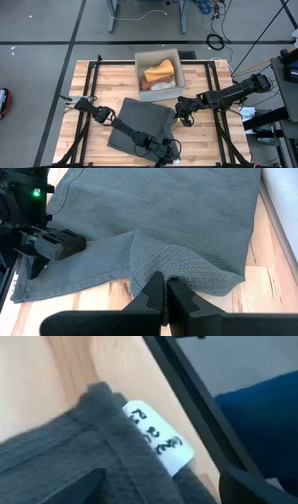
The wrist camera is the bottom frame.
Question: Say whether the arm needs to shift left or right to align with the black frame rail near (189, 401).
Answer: right

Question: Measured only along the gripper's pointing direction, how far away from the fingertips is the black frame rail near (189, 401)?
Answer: 4.1cm

